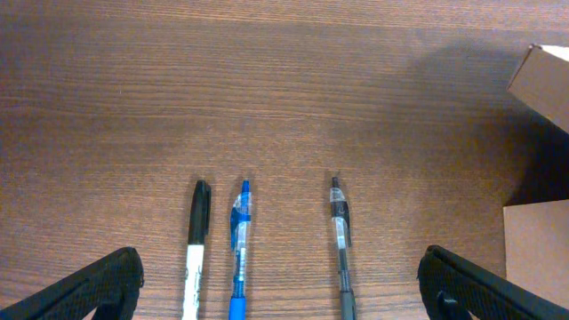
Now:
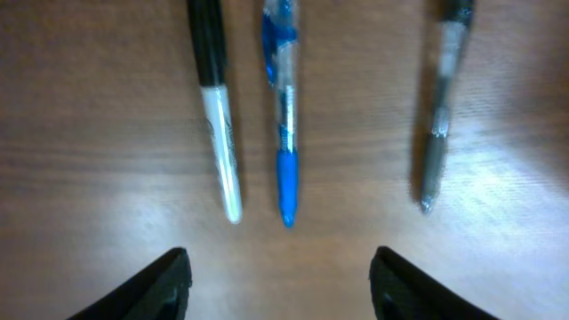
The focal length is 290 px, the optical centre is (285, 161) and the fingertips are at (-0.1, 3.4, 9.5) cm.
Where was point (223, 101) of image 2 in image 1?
[199, 255]
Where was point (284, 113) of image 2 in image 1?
[238, 267]
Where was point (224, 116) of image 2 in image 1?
[198, 267]
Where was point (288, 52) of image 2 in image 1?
[244, 228]
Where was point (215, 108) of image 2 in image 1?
[193, 259]
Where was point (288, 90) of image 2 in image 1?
[242, 251]
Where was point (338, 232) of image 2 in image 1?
out of view
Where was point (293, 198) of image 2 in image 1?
out of view
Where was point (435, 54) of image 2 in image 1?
[334, 235]
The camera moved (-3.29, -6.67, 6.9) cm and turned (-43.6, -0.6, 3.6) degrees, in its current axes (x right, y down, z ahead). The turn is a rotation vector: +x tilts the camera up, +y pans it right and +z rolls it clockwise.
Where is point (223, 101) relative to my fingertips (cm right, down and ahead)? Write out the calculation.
Same point in image 1: (199, 255)
Lens distortion: small
Without the rotation = (199, 255) rotated by (43.6, 0.6, -3.6) degrees = (197, 28)
Shift in y = 28 - 101 = -73 px
Pixels from centre = 28 - 161 = -133 px
Depth = (focal length * move down - pixels from centre * move ahead) / shift = (290 * (-6.67) - (-133) * 6.9) / (-73) = (-1934.3 - (-917.7)) / (-73) = -1016.6 / (-73) = 13.9 cm
Right of the camera = (x - centre x) * depth / focal length = (223 - 285) * 13.9 / 290 = -3.0 cm
Down from the camera = (y - centre y) * depth / focal length = (101 - 161) * 13.9 / 290 = -2.9 cm
From the fingertips = (right, down, depth) - fingertips = (-3.0, -2.9, 13.9) - (-0.1, 3.4, 9.5) = (-2.9, -6.3, 4.4) cm
Is that point where the fingertips would close? no
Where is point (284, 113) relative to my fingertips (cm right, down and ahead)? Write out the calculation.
Same point in image 1: (238, 267)
Lens distortion: small
Without the rotation = (238, 267) rotated by (43.6, 0.6, -3.6) degrees = (240, 38)
Shift in y = 38 - 113 = -75 px
Pixels from centre = 38 - 161 = -123 px
Depth = (focal length * move down - pixels from centre * move ahead) / shift = (290 * (-6.67) - (-123) * 6.9) / (-75) = (-1934.3 - (-848.7)) / (-75) = -1085.6 / (-75) = 14.5 cm
Right of the camera = (x - centre x) * depth / focal length = (284 - 285) * 14.5 / 290 = -0.1 cm
Down from the camera = (y - centre y) * depth / focal length = (113 - 161) * 14.5 / 290 = -2.4 cm
From the fingertips = (right, down, depth) - fingertips = (-0.1, -2.4, 14.5) - (-0.1, 3.4, 9.5) = (0.0, -5.8, 5.0) cm
Is that point where the fingertips would close? no
